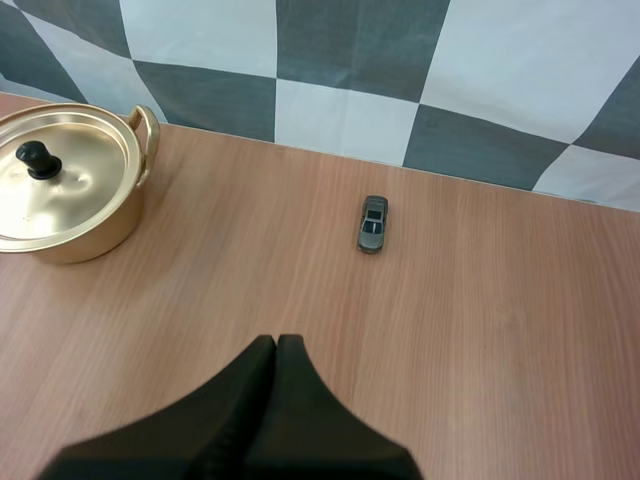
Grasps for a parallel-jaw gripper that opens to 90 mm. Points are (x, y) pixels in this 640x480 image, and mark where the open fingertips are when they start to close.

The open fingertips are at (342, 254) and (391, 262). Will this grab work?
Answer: No

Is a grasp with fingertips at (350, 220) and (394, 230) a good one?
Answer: Yes

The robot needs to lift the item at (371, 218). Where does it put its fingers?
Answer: [[350, 222], [393, 230]]

